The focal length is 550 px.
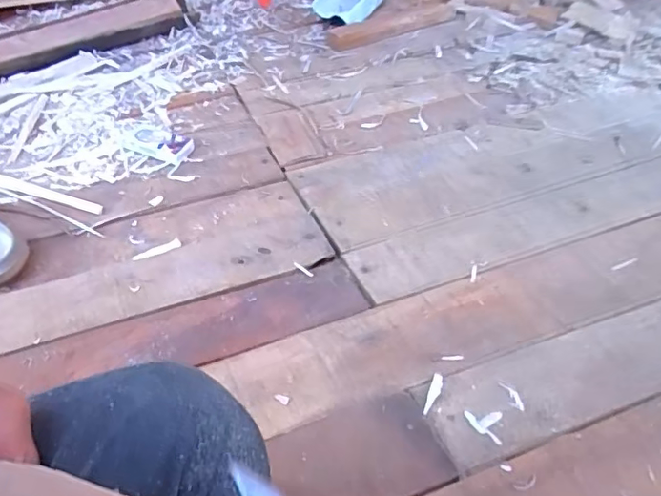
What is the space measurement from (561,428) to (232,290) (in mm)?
361

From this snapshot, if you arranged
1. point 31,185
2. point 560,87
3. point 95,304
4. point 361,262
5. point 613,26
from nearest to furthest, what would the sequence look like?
point 95,304, point 361,262, point 31,185, point 560,87, point 613,26

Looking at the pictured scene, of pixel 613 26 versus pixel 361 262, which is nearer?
pixel 361 262

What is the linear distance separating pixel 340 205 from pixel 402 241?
4.12 inches

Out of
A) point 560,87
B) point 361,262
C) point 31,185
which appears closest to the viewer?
point 361,262

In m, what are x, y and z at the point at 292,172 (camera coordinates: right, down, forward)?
(-0.059, -0.111, 0.805)

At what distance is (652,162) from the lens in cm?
85.0

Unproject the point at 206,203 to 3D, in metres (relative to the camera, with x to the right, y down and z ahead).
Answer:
(-0.175, -0.062, 0.752)

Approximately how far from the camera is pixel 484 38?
1.115 meters

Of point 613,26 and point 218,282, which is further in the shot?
point 613,26

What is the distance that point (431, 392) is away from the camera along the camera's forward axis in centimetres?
56.3

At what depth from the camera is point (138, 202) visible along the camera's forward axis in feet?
2.420

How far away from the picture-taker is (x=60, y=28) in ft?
3.399

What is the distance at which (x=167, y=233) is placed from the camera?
0.707 metres

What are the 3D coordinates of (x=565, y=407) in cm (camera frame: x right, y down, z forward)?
(21.9, 15.2, 56.1)

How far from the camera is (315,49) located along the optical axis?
1.078 metres

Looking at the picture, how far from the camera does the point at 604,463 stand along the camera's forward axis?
1.740ft

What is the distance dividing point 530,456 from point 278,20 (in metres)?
0.975

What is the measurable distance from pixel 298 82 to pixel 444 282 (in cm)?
50.9

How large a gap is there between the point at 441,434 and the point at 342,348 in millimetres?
127

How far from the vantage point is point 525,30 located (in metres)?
1.137

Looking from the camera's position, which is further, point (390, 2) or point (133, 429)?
point (390, 2)

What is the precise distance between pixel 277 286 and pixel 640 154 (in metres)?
0.576
